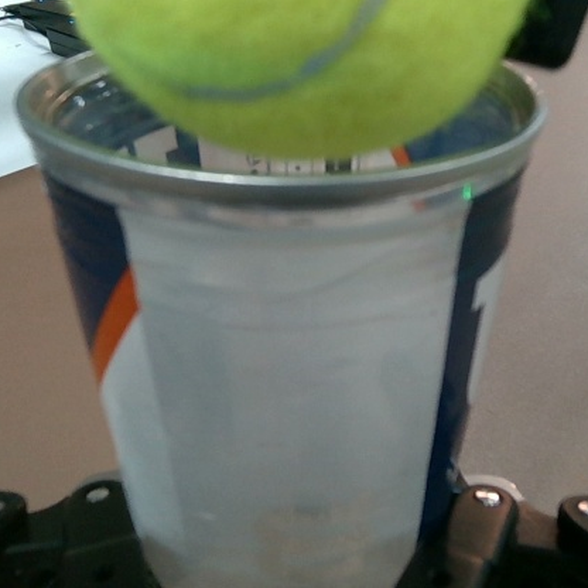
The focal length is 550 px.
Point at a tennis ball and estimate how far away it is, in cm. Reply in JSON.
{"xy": [283, 33], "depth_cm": 6.9}
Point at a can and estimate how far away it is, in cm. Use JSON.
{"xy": [286, 315], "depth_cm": 7.8}
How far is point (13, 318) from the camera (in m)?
0.315
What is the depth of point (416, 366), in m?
0.089
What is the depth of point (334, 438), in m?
0.090
